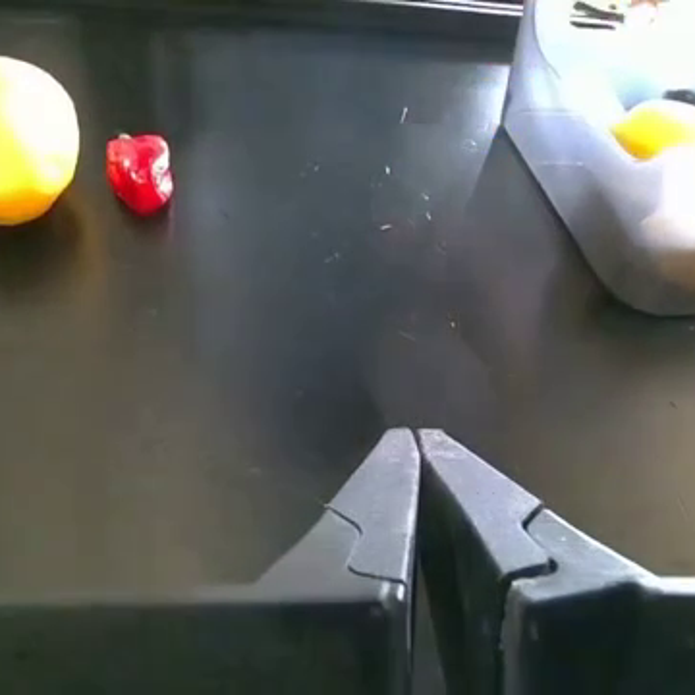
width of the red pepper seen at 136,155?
My estimate is 2.7 cm.

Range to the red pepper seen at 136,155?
The camera is 26.9 cm from the red pepper seen at 136,155.

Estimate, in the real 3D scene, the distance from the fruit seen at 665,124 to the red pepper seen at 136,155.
24.1 cm

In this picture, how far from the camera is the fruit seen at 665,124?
That's 29.3 cm.

